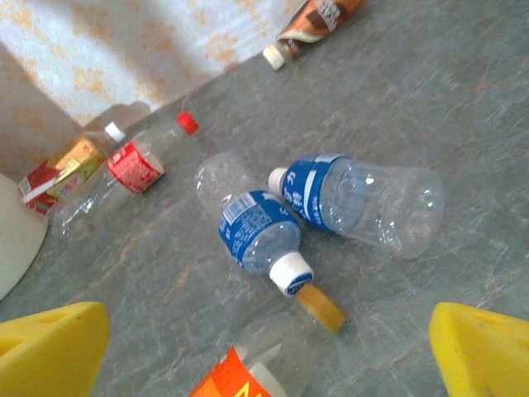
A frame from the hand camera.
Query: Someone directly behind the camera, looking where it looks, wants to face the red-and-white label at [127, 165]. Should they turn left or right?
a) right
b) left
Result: b)
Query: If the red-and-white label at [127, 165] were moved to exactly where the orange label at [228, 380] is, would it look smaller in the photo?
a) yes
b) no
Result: b)
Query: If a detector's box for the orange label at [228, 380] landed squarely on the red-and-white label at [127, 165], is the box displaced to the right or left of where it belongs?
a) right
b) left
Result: b)
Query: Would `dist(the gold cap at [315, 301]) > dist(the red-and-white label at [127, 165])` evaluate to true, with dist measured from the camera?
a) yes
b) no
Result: b)
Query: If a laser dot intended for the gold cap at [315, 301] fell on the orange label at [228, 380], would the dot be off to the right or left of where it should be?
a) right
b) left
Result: b)
